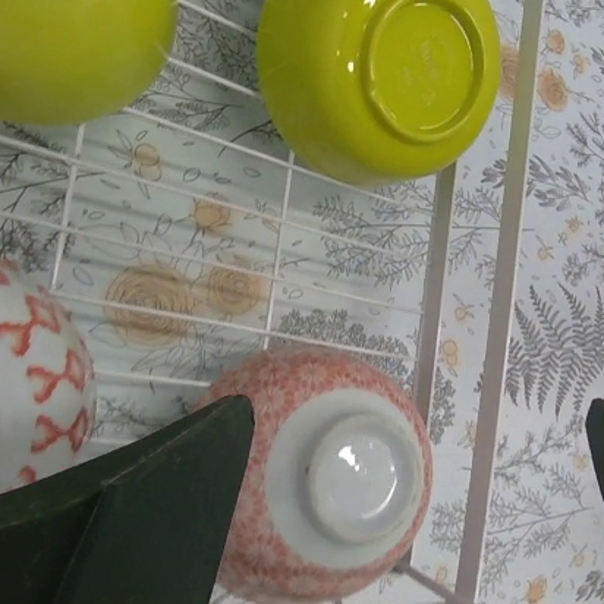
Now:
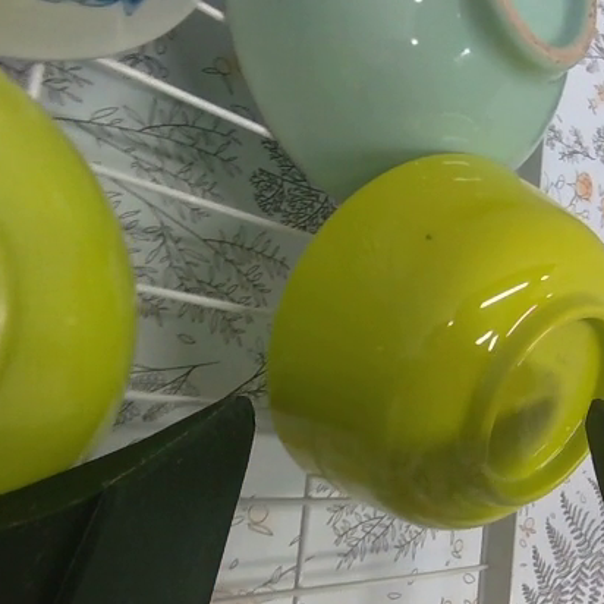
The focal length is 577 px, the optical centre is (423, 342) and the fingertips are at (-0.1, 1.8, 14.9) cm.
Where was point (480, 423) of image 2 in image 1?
[366, 58]
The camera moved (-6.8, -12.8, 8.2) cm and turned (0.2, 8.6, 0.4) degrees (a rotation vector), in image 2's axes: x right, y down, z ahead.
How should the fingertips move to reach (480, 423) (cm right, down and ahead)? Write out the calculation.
Same point in image 1: (366, 58)
Lens distortion: small
Corrected for the turn = (366, 58) rotated by (-0.2, -8.6, -0.4) degrees = (275, 54)
Shift in y = 54 − 423 = -369 px
Pixels from centre = 54 − 342 = -288 px
Depth = (focal length × move down − pixels from centre × move ahead) ÷ shift = (577 × (-12.8) − (-288) × 8.2) ÷ (-369) = (-7385.6 − (-2361.6)) ÷ (-369) = -5024 ÷ (-369) = 13.6 cm
Right of the camera = (x − centre x) × depth ÷ focal length = (480 − 423) × 13.6 ÷ 577 = 1.3 cm
Down from the camera = (y − centre y) × depth ÷ focal length = (423 − 342) × 13.6 ÷ 577 = 1.9 cm
Offset = (right, down, depth) − fingertips = (1.3, 1.9, 13.6) − (-0.1, 1.8, 14.9) = (1.4, 0.1, -1.3) cm
Would the fingertips close on that exact spot? yes
